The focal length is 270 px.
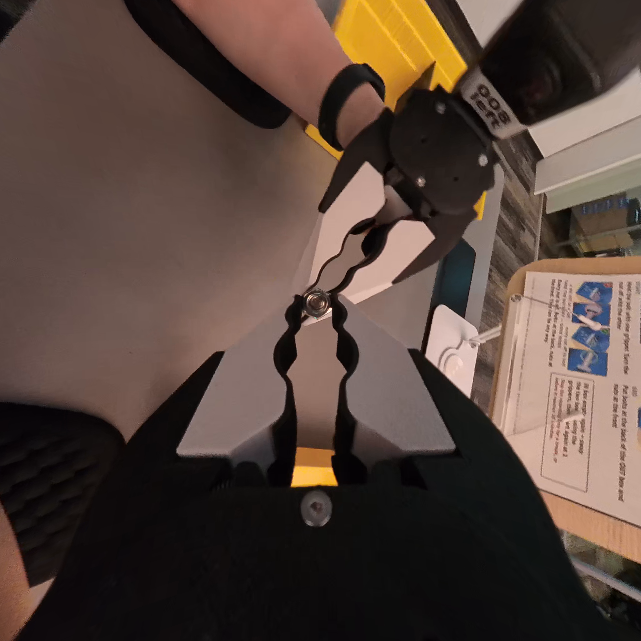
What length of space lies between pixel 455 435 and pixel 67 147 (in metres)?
0.352

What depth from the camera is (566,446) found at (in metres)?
0.315

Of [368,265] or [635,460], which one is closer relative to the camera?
[368,265]

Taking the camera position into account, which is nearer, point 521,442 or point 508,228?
point 521,442

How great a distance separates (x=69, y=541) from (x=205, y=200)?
32.3cm

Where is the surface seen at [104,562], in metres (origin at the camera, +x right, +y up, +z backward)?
(-0.037, -0.042, -0.047)

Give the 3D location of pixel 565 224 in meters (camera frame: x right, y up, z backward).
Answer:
(2.884, 1.128, -3.172)

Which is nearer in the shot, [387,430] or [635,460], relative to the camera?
[387,430]

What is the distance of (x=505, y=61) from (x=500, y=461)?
154 mm

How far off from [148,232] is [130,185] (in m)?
0.045

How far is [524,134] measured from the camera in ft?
8.743

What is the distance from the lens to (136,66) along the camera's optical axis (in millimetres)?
264

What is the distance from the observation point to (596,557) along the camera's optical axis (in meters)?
3.286

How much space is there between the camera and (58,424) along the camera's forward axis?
0.696 feet

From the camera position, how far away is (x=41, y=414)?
0.691ft

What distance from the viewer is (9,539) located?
193 mm

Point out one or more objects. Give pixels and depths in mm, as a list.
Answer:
- printed sheet [572, 381]: 333 mm
- nut [322, 312]: 154 mm

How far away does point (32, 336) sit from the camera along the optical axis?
0.217m
